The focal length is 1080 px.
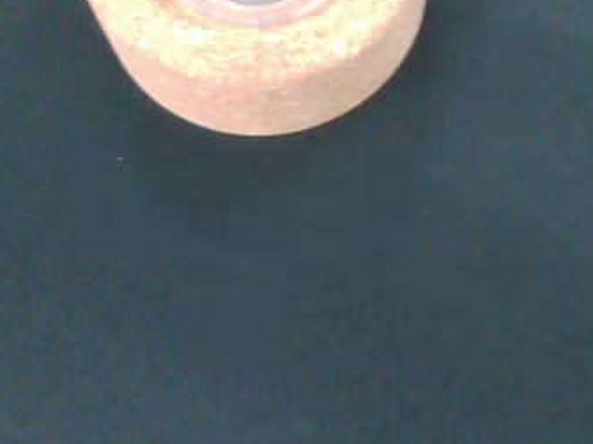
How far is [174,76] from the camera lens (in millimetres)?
231

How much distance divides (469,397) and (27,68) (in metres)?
0.129

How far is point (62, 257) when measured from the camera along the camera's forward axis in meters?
0.247

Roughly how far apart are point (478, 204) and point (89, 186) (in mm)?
90

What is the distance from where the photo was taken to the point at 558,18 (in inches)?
10.10

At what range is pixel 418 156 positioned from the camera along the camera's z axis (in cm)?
24.9

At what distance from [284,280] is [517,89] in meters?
0.071

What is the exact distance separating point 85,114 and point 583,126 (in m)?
0.116

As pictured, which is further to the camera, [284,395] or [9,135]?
[9,135]

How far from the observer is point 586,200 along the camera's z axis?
24.4cm

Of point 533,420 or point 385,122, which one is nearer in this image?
point 533,420

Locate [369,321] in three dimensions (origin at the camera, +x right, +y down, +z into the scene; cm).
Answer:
(1.6, 2.2, 23.9)

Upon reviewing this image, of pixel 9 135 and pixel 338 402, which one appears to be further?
pixel 9 135

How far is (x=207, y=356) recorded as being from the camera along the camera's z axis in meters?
0.239

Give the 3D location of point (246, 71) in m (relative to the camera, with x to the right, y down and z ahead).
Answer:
(-0.010, -0.032, 0.227)

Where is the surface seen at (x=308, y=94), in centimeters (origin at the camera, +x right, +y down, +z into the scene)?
(0.3, -2.8, 23.6)

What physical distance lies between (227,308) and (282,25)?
0.064 m

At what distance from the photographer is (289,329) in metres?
0.239

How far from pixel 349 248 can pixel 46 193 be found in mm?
71

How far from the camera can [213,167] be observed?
25.1cm

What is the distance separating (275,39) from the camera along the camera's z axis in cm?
22.8
